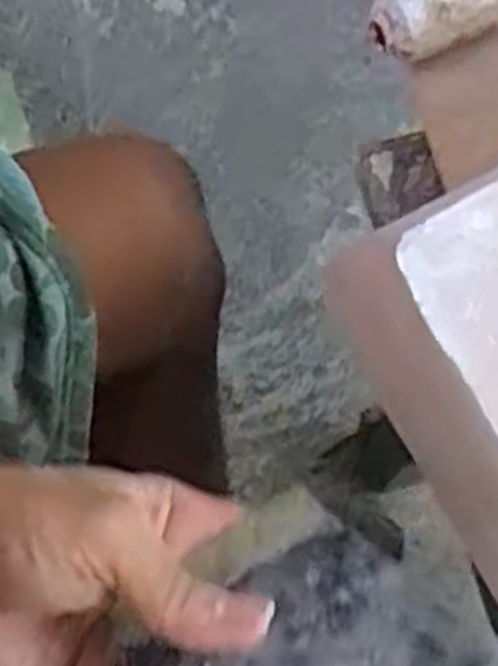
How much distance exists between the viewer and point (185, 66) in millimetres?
1412

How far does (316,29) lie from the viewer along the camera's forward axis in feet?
4.52

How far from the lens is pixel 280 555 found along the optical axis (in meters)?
0.35

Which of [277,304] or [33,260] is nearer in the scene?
[33,260]

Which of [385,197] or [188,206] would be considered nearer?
[385,197]

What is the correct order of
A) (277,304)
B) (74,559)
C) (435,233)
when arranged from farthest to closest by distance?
1. (277,304)
2. (435,233)
3. (74,559)

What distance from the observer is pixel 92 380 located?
0.53 m

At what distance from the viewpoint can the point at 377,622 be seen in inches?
12.60

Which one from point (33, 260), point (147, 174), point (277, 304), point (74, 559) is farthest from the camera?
point (277, 304)

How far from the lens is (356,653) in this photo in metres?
0.31

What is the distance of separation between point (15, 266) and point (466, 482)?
23.4cm

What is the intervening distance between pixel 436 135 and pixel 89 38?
0.98m

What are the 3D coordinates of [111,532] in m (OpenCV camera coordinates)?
(-0.043, 0.062, 0.317)

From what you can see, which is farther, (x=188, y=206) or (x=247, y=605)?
(x=188, y=206)

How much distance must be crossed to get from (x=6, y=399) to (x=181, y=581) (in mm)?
181

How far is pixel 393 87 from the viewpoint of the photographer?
1.33 metres

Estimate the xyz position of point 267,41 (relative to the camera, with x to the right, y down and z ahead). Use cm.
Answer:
(2.6, -37.7, 139.0)

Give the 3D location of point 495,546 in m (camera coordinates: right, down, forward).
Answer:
(0.095, 0.082, 0.389)

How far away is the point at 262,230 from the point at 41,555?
40.41 inches

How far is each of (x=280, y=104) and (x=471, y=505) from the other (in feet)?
3.48

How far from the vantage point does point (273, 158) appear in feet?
4.46

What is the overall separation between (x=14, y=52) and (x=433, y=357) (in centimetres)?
120.0

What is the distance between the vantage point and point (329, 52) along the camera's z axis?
1370 mm
